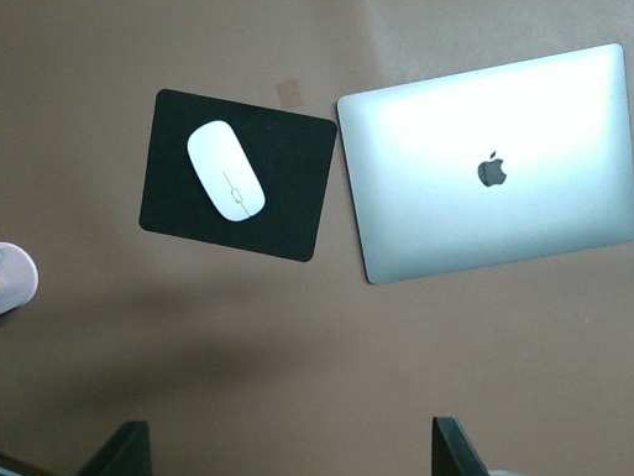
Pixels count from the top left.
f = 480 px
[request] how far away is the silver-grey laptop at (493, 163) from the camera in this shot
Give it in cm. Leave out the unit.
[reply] 51.6
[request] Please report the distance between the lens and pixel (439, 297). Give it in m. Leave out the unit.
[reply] 0.544
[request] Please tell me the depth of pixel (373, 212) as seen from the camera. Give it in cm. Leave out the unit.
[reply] 53.2
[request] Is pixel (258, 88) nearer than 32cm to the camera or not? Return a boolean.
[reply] False
